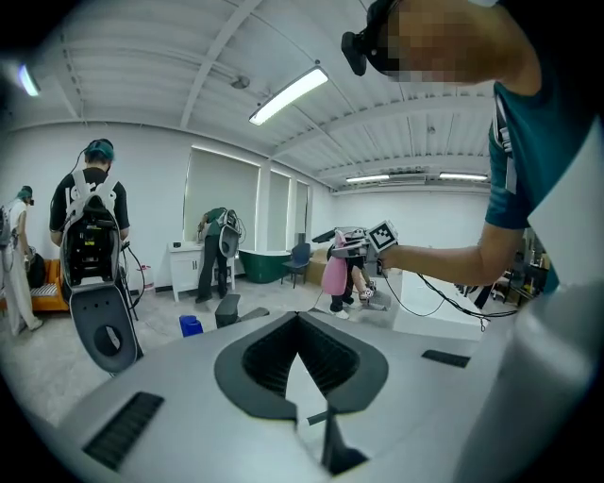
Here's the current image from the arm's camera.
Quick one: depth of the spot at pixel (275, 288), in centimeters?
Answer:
The depth is 269 cm.
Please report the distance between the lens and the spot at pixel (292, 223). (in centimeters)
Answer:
Somewhere near 421 cm.
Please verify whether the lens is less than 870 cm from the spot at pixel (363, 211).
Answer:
Yes.
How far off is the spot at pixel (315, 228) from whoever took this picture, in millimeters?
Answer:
Roughly 4912 mm.
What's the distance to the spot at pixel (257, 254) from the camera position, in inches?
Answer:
It's 104 in away.
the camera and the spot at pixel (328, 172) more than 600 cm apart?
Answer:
No.
